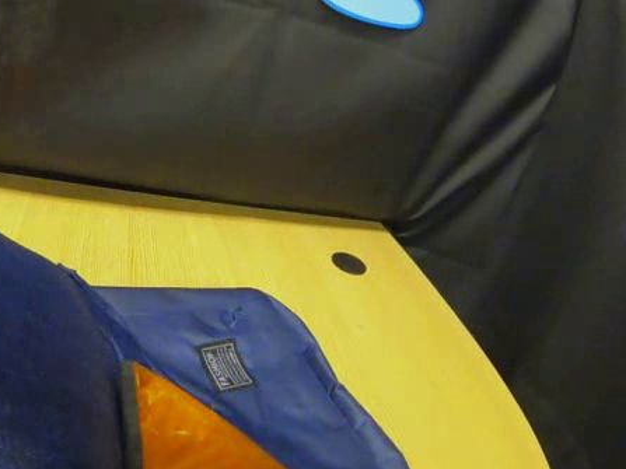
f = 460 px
between the yellow wooden table at (199, 254) and the schoolbag at (280, 392) which is further from camera
Reply in plain English.
=> The yellow wooden table.
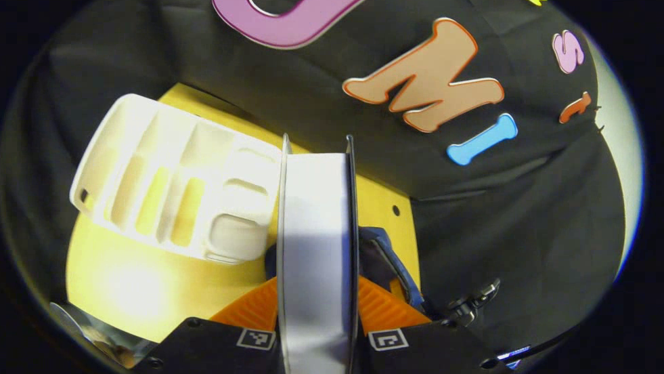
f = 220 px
between the white slotted bookshelf at (172, 196) and the thick book at (317, 260) which is further from camera
Reply in plain English.
=> The white slotted bookshelf.
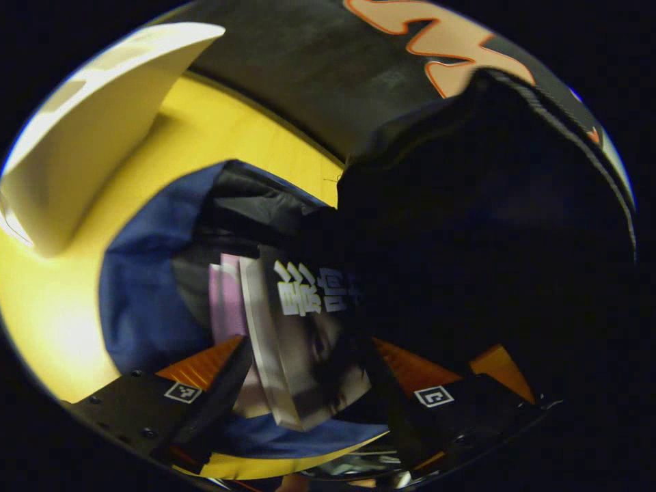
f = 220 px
between the blue schoolbag at (137, 307) and the spot at (242, 208) which is further from camera
Reply in plain English.
=> The spot at (242, 208).
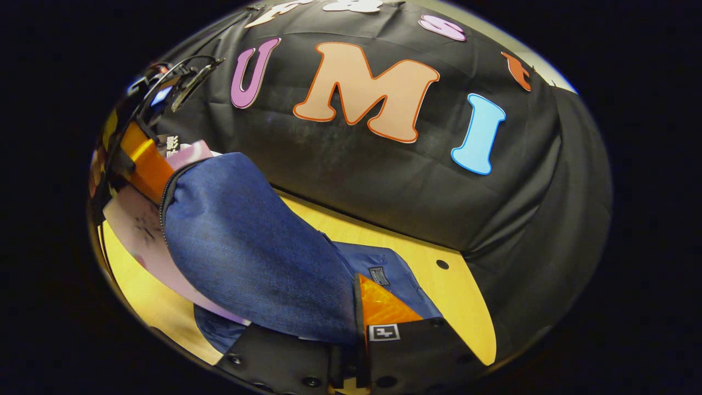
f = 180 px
between the spot at (452, 100) and the spot at (432, 232) which is further from camera
Reply in plain English.
=> The spot at (432, 232).
